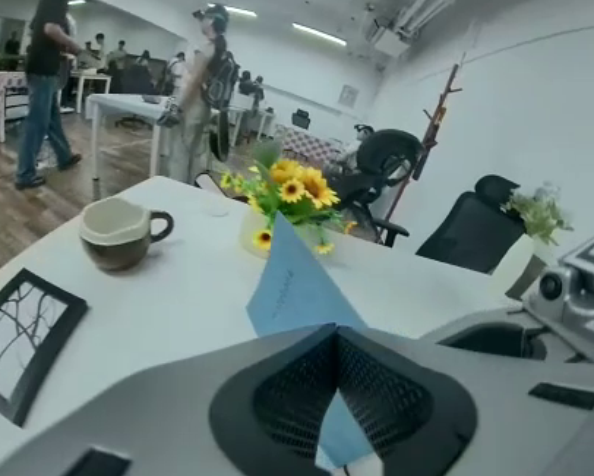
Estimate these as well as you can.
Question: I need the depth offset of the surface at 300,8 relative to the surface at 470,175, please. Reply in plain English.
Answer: Close to 2.33 m.

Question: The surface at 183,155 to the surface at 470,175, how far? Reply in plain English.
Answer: My estimate is 2.22 m.

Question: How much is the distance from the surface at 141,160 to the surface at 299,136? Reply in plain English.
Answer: Roughly 2.36 m.

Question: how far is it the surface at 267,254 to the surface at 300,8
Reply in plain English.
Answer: Straight line: 6.21 m.

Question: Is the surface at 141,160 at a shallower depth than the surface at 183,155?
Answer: No.

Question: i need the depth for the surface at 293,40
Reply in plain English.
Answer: 3.99 m or so.

